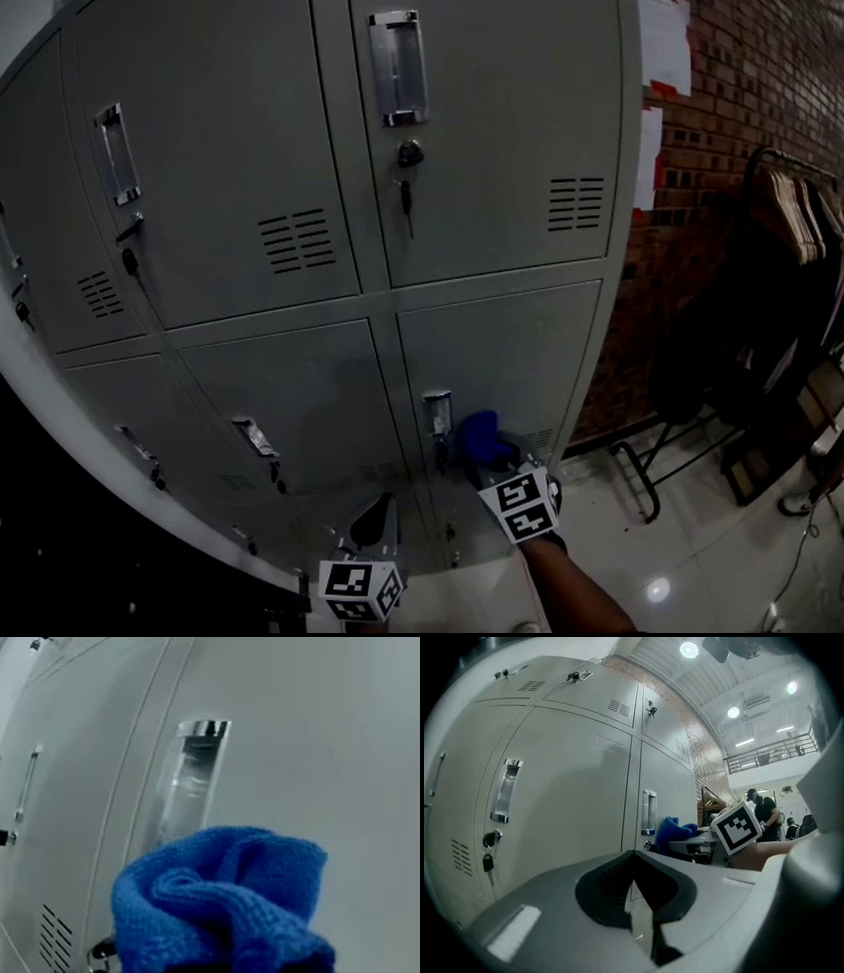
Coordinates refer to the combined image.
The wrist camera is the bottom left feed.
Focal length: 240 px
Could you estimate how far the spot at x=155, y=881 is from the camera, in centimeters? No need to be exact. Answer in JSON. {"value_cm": 8}
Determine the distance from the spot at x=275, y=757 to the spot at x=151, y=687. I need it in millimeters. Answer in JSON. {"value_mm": 128}
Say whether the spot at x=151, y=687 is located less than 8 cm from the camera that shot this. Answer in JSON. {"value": false}
